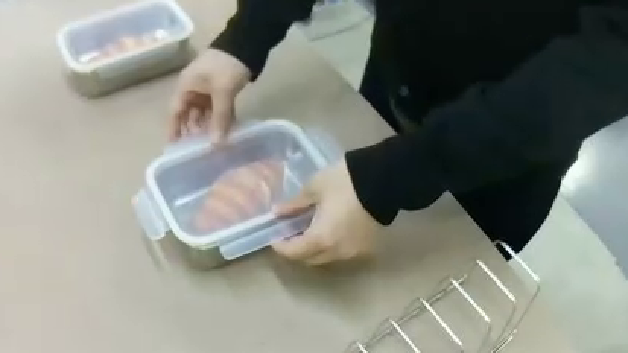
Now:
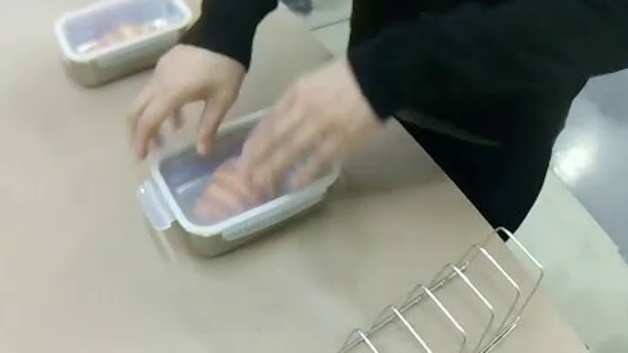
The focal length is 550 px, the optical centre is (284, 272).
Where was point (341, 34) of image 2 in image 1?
[343, 47]
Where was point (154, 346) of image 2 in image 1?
out of view
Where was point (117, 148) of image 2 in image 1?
[118, 158]
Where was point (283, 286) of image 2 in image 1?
[282, 298]
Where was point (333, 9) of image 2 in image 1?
[333, 20]
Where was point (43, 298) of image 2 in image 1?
[43, 307]
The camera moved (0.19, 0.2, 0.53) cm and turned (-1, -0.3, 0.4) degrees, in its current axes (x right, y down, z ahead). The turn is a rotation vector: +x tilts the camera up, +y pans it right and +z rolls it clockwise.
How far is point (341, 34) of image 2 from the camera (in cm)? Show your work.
Match in image 1: (343, 47)
Lens distortion: too large to triangulate
Depth by eye ≈ 228.0 cm
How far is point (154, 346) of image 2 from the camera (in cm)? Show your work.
Match in image 1: out of view, so can't triangulate
Depth by eye ≈ 53.9 cm
